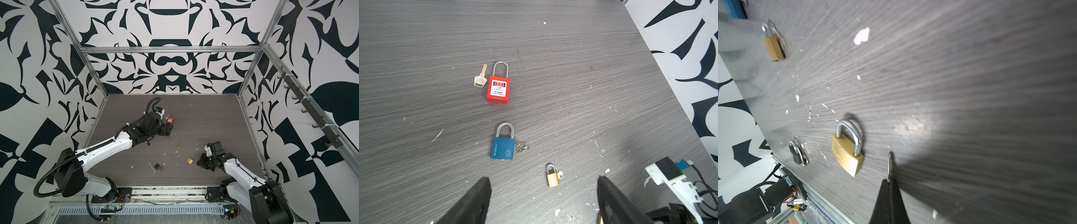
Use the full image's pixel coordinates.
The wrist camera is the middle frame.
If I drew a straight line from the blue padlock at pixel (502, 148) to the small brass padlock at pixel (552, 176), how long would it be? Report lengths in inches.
4.1
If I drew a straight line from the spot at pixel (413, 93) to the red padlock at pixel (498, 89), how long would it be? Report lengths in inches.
5.6
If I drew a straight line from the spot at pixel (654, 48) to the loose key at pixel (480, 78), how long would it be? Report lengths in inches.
26.0
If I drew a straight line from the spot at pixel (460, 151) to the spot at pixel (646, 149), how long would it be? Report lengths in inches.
16.9
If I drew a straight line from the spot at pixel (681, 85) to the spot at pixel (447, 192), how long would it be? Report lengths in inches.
29.3
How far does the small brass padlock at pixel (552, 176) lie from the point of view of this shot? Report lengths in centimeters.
26.1
